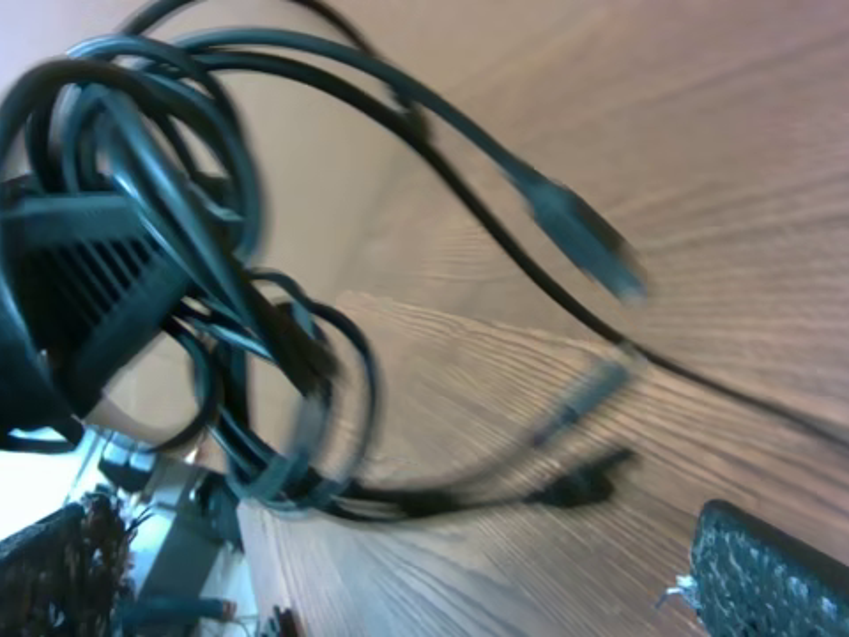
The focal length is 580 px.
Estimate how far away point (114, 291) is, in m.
0.15
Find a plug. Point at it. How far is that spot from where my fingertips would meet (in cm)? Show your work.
Where the fingertips would meet: at (415, 526), depth ≈ 9.5 cm
Plug: at (588, 239), depth ≈ 13.8 cm
Forward = object depth - fingertip depth = 13.8 - 9.5 = 4.3 cm
Right of the fingertips ≈ 4.2 cm
Down from the fingertips ≈ -5.3 cm
Total distance = sqrt(forward^2 + right^2 + down^2) = sqrt(4.3^2 + 4.2^2 + (-5.3)^2) = 8.0 cm
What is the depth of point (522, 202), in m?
0.57
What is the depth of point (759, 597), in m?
0.08
